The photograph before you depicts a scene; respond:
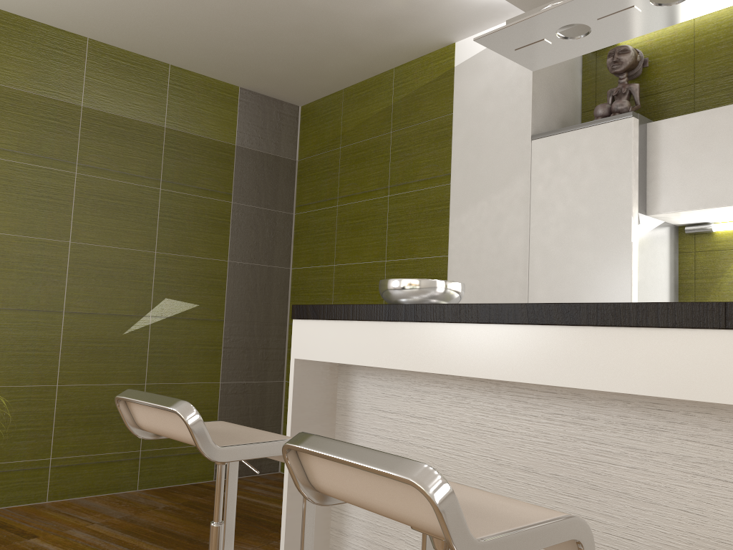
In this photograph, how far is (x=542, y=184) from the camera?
3168 mm

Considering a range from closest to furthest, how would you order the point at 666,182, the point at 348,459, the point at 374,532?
the point at 348,459 → the point at 374,532 → the point at 666,182

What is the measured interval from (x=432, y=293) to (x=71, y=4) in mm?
2727

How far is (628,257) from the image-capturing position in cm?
279

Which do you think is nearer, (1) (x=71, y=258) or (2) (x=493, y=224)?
(2) (x=493, y=224)

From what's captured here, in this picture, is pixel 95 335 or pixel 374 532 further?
pixel 95 335

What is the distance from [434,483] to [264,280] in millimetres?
3808

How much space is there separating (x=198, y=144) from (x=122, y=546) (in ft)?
8.35

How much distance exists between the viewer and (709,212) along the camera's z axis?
2.76 metres

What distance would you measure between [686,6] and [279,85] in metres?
3.16

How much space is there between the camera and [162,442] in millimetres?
4067

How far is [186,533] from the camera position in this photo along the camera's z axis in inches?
126

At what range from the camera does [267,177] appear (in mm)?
4663

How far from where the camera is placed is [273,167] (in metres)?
4.70

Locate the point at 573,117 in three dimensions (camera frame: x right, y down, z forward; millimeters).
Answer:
(1149, -871, 3519)

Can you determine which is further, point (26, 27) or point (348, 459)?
point (26, 27)

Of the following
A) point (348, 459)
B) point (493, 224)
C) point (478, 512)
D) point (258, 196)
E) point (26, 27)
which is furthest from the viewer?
point (258, 196)

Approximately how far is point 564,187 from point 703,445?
1.84 m

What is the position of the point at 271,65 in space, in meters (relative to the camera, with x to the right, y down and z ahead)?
(-0.62, -1.37, 4.15)

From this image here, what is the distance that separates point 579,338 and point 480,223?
2034 mm

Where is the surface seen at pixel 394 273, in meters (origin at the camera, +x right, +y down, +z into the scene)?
(0.17, -0.01, 3.91)

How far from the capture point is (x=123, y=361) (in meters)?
3.93

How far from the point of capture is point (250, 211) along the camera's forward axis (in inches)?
179
